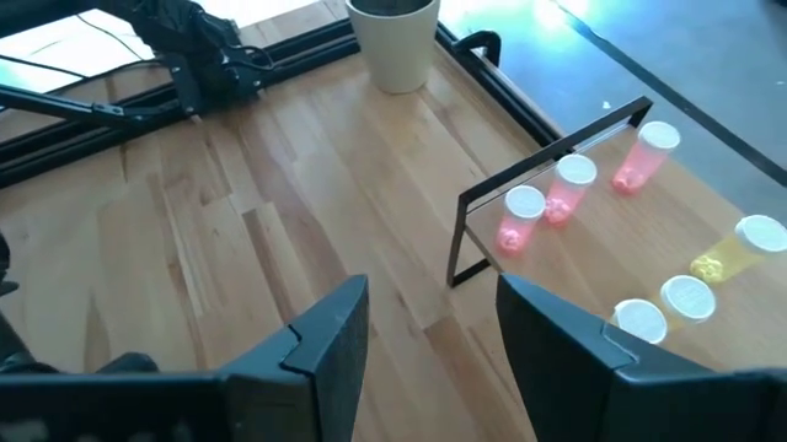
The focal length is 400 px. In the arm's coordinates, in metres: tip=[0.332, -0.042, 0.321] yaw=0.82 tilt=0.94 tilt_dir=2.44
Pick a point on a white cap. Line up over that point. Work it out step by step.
White cap: pixel (686, 294)
Where the gripper would land: (439, 426)
Offset right in the image: about 0.146 m
Offset up in the image: about 0.046 m
Image right, in the arm's axes = (cos(yaw), sin(yaw)) = (cos(0.82), sin(0.82)) = (0.682, 0.731)
Image up, in the arm's axes = (-sin(yaw), cos(yaw)) = (-0.731, 0.682)
Move = offset right * image right + offset up * image up = 0.146 * (0.682, 0.731) + 0.046 * (-0.731, 0.682) = (0.066, 0.138) m
Goal = tip + move = (0.332, -0.042) + (0.066, 0.138) = (0.398, 0.096) m
Length of the move = sqrt(0.066^2 + 0.138^2) = 0.153 m
Lined up before moving (within 0.02 m)? 0.153 >= 0.02, so no
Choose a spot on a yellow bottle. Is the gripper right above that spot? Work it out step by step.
Yellow bottle: pixel (755, 241)
Where the gripper would land: (439, 426)
Offset right in the image: about 0.199 m
Offset up in the image: about 0.079 m
Image right, in the arm's axes = (cos(yaw), sin(yaw)) = (cos(0.82), sin(0.82)) = (0.682, 0.731)
Image up, in the arm's axes = (-sin(yaw), cos(yaw)) = (-0.731, 0.682)
Move = offset right * image right + offset up * image up = 0.199 * (0.682, 0.731) + 0.079 * (-0.731, 0.682) = (0.078, 0.199) m
Goal = tip + move = (0.332, -0.042) + (0.078, 0.199) = (0.410, 0.157) m
Length of the move = sqrt(0.078^2 + 0.199^2) = 0.214 m
Lined up (within 0.02 m)? 0.214 >= 0.02, so no
